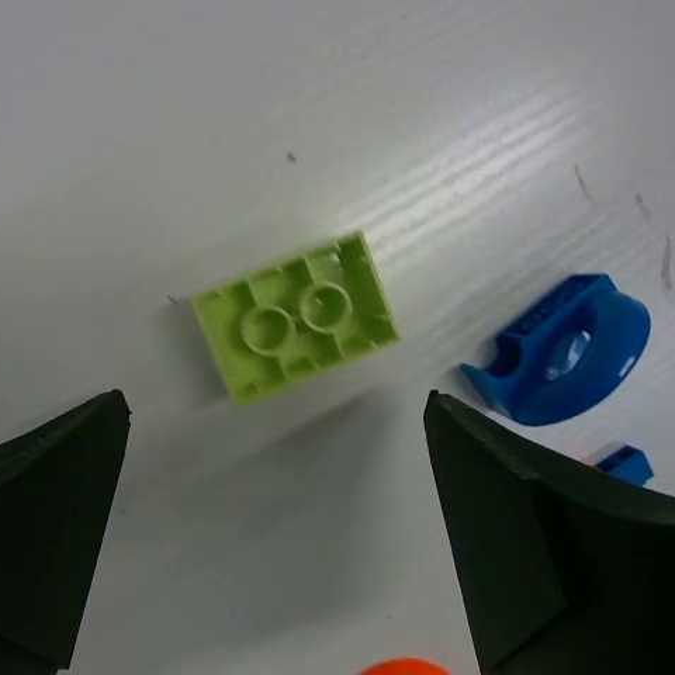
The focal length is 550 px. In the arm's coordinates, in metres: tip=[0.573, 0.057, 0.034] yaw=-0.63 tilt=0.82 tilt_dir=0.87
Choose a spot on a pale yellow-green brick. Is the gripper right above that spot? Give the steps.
Pale yellow-green brick: at (294, 335)
Going straight down, the gripper lands at: (272, 397)
Offset right in the picture ≈ 0.006 m
Offset up in the picture ≈ 0.019 m
Picture right, in the arm's axes = (cos(yaw), sin(yaw)) = (cos(-0.63), sin(-0.63)) = (0.808, -0.589)
Picture up, in the arm's axes = (-sin(yaw), cos(yaw)) = (0.589, 0.808)
Move = offset right * picture right + offset up * picture up = 0.006 * (0.808, -0.589) + 0.019 * (0.589, 0.808) = (0.016, 0.012) m
Goal = tip + move = (0.573, 0.057) + (0.016, 0.012) = (0.589, 0.069) m
Distance to move = sqrt(0.016^2 + 0.012^2) = 0.02000 m
Lined up (within 0.02 m)? 0.02000 >= 0.02, so no
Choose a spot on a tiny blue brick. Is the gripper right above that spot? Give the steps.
Tiny blue brick: at (622, 463)
Going straight down, the gripper lands at: (272, 397)
Offset right in the picture ≈ 0.113 m
Offset up in the picture ≈ -0.025 m
Picture right, in the arm's axes = (cos(yaw), sin(yaw)) = (cos(-0.63), sin(-0.63)) = (0.808, -0.589)
Picture up, in the arm's axes = (-sin(yaw), cos(yaw)) = (0.589, 0.808)
Move = offset right * picture right + offset up * picture up = 0.113 * (0.808, -0.589) + (-0.025) * (0.589, 0.808) = (0.077, -0.087) m
Goal = tip + move = (0.573, 0.057) + (0.077, -0.087) = (0.650, -0.030) m
Distance to move = sqrt(0.077^2 + (-0.087)^2) = 0.116 m
Lined up (within 0.02 m)? 0.116 >= 0.02, so no
